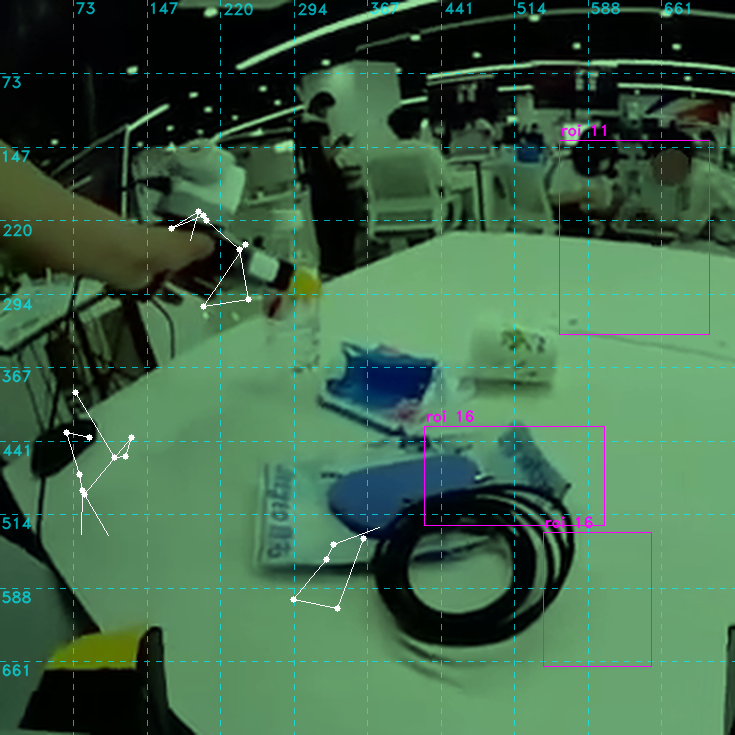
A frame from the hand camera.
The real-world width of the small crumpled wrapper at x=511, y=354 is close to 8.6 centimeters.
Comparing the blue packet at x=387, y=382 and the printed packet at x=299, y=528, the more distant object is the blue packet.
